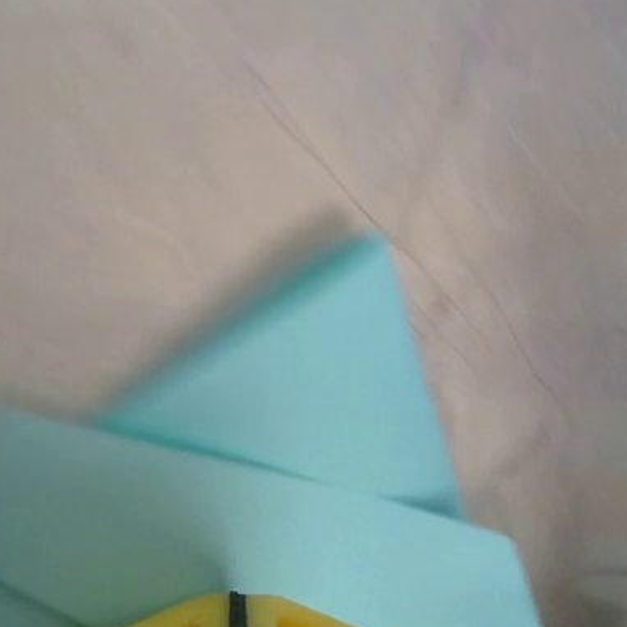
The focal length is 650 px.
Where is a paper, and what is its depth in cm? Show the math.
Pixel: (276, 450)
Endpoints: (277, 469), (332, 246)
Size in the image = √((332 − 277)² + (469 − 246)²) = 230 px
True size ≈ 3.7 cm
Depth = focal length × true size / size in the image = 650 × 3.7 / 230 = 10.5 cm
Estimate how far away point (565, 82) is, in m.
0.148
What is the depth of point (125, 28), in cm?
7.9
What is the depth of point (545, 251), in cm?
14.9
